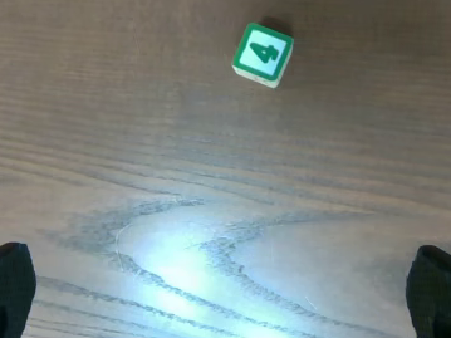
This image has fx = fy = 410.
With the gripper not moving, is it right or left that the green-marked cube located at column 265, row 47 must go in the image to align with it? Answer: Left
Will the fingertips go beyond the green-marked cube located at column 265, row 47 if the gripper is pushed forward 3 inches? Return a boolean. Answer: False
